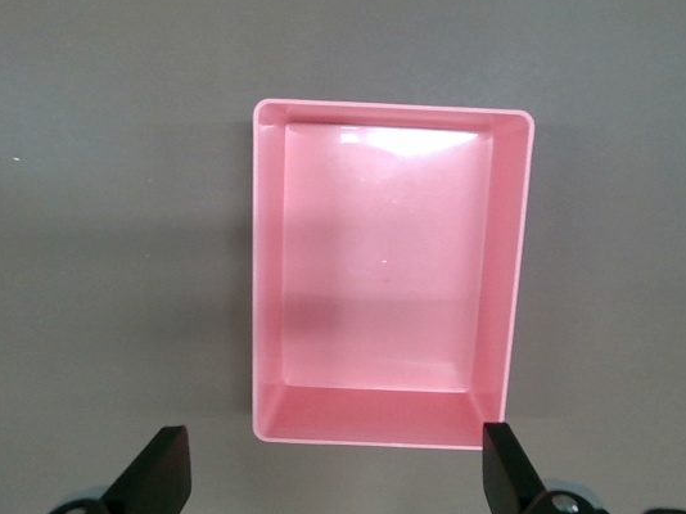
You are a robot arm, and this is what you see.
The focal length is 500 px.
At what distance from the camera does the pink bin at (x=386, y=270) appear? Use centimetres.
54.7cm.
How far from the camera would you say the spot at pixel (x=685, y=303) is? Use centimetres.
53.4cm.
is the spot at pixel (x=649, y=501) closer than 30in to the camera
Yes.
